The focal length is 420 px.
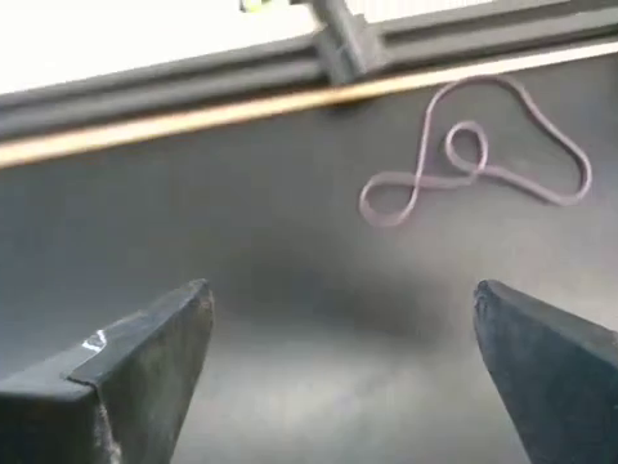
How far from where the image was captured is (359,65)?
0.562 feet

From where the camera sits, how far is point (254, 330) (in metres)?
0.193

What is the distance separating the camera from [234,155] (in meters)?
0.200

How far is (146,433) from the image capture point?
0.072m

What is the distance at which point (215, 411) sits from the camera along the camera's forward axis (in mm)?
191

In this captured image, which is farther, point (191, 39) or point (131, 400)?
point (191, 39)

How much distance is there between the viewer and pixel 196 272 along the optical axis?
197 millimetres

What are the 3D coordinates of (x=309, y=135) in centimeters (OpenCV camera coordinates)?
(0.0, -4.5, 19.8)

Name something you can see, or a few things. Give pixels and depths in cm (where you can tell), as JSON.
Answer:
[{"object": "thin greyish rubber band", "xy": [475, 154]}, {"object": "metal frame rail", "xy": [262, 79], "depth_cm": 18.9}]

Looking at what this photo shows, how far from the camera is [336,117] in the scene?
19.8 centimetres

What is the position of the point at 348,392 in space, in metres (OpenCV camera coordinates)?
(0.018, 0.072, 0.189)

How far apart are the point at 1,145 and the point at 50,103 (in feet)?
0.117

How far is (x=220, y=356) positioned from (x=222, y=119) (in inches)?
4.37

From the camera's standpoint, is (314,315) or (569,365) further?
(314,315)

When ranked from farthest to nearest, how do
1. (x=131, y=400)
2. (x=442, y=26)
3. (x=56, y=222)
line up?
(x=56, y=222)
(x=442, y=26)
(x=131, y=400)

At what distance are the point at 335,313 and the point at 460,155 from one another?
93 millimetres

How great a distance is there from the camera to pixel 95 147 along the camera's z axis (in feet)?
0.667
